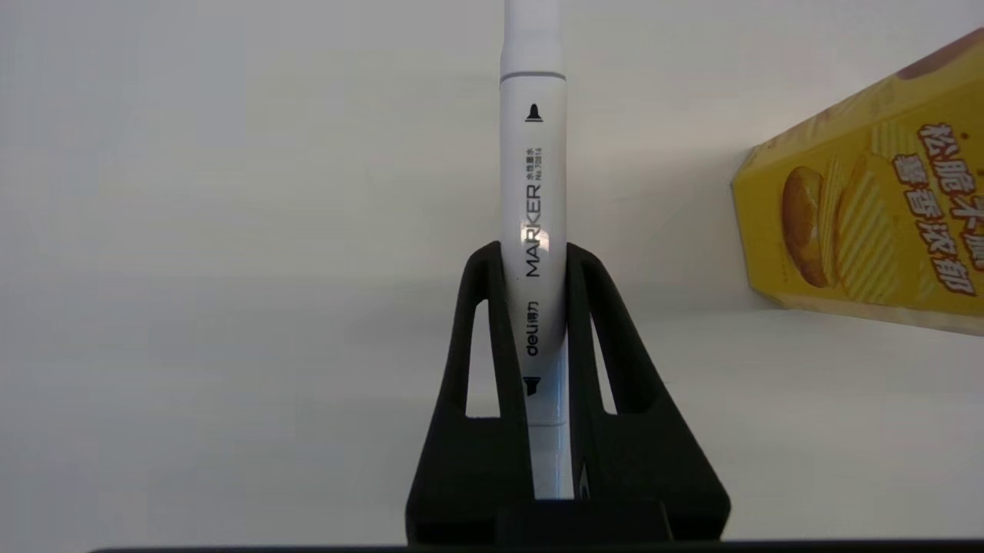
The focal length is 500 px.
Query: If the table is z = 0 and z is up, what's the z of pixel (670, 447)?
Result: 11.6 centimetres.
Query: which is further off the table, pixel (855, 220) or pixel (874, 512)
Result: Pixel (855, 220).
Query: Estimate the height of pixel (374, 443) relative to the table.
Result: 0.0 centimetres.
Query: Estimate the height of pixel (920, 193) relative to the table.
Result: 8.9 centimetres.
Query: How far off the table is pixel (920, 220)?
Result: 8.8 centimetres.
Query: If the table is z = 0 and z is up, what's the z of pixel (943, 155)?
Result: 9.6 centimetres.
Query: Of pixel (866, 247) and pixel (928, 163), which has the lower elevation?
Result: Pixel (866, 247).
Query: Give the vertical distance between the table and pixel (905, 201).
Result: 8.5 centimetres.
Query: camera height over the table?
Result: 19.0 centimetres.
